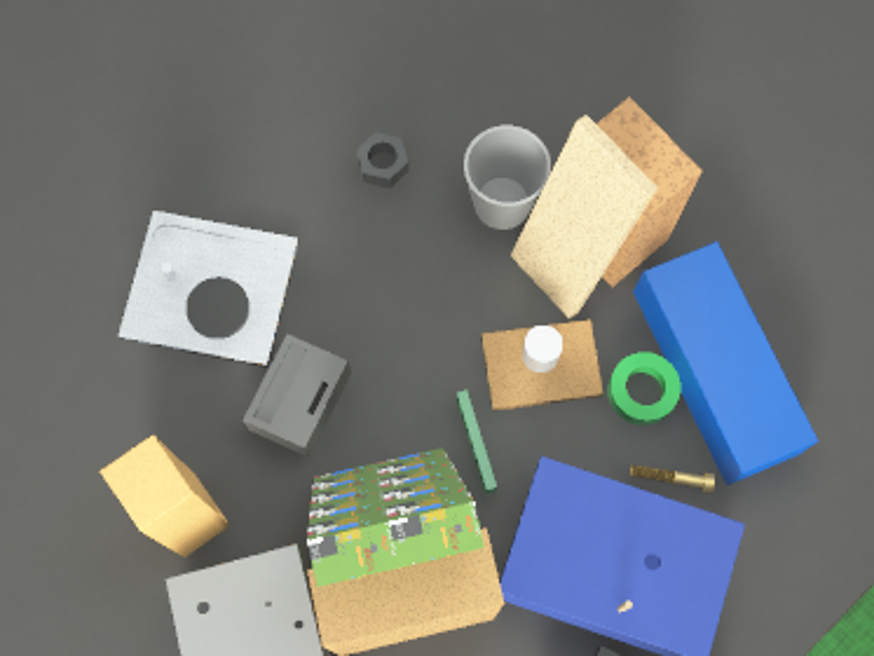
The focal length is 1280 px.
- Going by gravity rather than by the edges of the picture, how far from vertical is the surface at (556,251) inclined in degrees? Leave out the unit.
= 14
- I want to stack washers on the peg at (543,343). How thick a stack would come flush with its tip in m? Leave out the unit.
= 0.03
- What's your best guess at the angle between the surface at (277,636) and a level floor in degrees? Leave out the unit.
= 0
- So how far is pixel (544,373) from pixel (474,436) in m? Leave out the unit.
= 0.08
